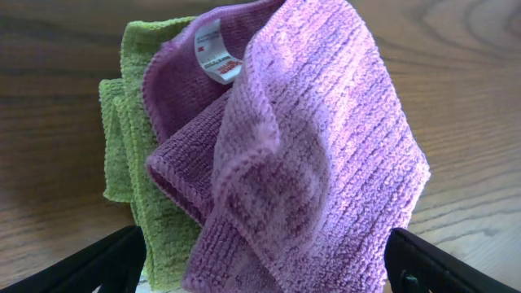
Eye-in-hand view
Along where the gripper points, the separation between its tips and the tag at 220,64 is 7 cm.
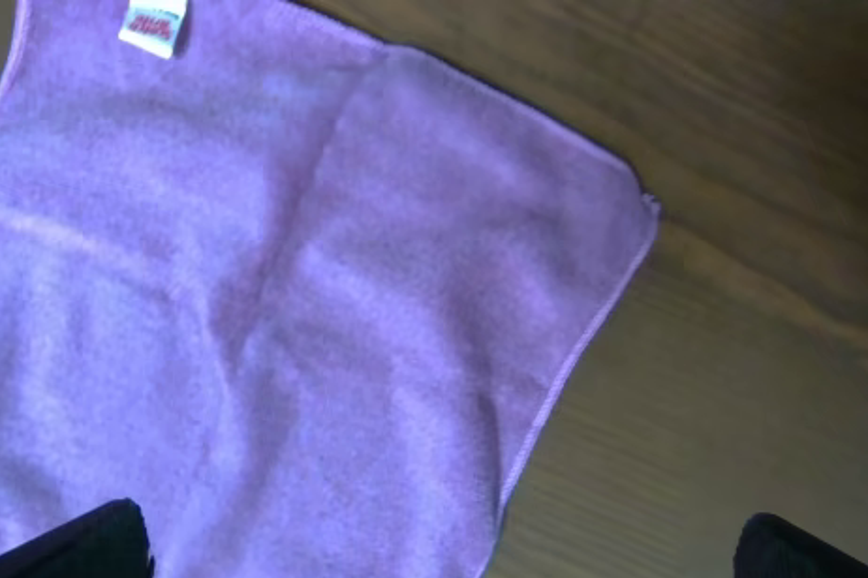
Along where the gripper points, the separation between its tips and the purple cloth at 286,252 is 19 cm.
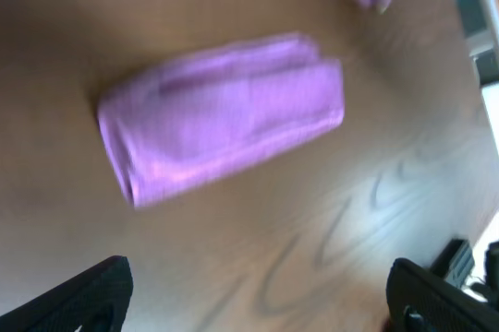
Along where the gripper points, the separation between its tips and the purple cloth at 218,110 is 22 cm.
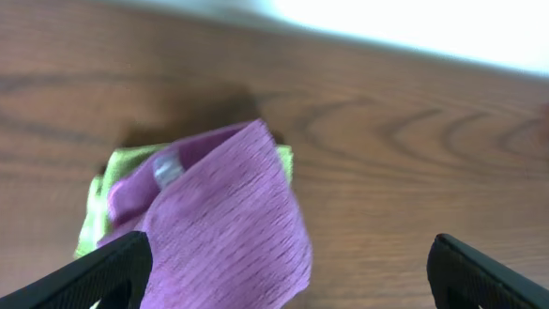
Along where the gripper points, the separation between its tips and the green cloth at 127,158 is 13 cm.
